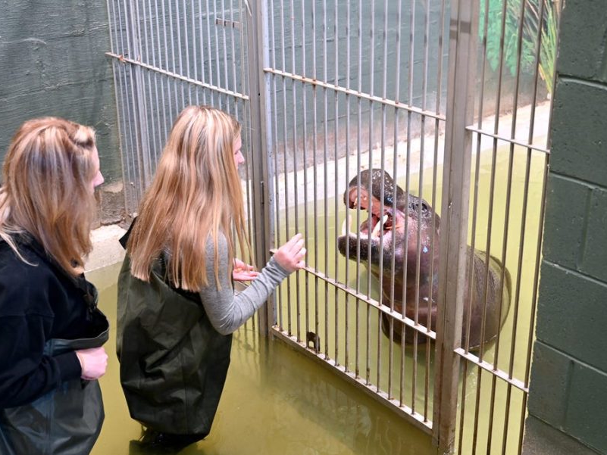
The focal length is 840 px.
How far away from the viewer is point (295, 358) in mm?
4109

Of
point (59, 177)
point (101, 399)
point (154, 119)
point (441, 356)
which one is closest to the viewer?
point (59, 177)

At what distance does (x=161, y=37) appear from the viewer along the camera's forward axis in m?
4.64

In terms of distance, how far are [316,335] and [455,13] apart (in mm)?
1818

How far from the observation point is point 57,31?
4.66 m

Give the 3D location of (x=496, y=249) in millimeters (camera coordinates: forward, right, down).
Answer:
(5094, 1177, 134)

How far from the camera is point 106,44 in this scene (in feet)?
15.9

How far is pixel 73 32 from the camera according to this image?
15.5ft

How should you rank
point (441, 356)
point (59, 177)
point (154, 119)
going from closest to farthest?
point (59, 177), point (441, 356), point (154, 119)

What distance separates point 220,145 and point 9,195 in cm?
81

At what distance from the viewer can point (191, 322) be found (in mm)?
3064

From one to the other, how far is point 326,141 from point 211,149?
652 millimetres

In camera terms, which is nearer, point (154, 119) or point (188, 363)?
point (188, 363)

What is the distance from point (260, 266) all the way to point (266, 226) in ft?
0.75

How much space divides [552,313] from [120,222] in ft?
11.7

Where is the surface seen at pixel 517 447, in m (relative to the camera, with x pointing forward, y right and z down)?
(3.35, 0.86, 0.88)

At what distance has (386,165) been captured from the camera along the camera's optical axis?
591 cm

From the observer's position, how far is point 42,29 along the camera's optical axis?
460 centimetres

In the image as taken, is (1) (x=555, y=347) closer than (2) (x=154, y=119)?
Yes

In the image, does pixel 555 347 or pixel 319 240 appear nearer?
pixel 555 347

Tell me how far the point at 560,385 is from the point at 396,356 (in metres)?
1.75

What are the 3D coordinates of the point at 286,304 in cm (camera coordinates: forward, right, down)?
(454, -9, 42)

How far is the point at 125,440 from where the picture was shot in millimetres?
3547
